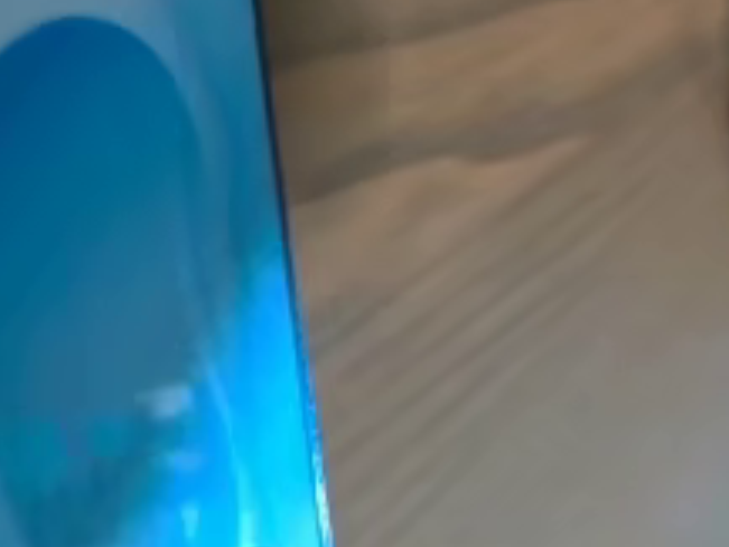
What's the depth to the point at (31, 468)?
I'd estimate 0.089 m.
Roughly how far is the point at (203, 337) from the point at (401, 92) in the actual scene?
Best guess: 0.039 m.
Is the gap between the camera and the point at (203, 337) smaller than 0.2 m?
yes
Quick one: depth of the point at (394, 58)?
Roughly 0.122 m.
